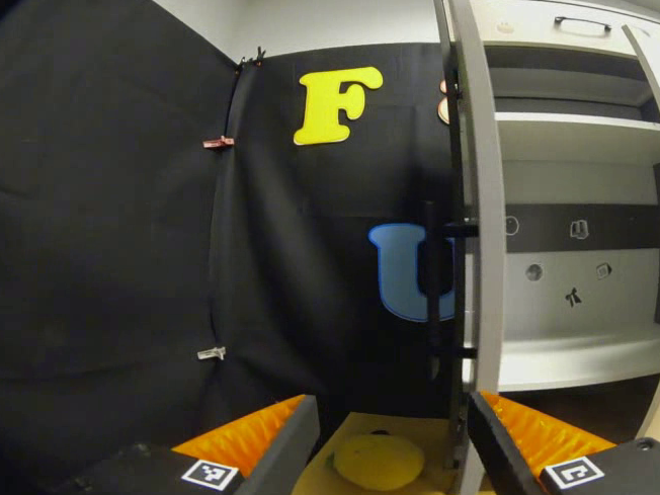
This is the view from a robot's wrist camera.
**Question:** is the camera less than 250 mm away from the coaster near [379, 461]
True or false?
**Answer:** False.

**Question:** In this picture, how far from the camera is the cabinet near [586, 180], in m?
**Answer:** 0.554

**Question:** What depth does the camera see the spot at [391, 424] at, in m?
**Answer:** 0.849

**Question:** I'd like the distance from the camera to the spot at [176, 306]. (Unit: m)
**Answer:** 0.814

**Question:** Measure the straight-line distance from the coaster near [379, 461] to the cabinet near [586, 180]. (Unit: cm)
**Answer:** 86.6

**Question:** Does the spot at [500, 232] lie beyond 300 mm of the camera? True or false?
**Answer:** False.

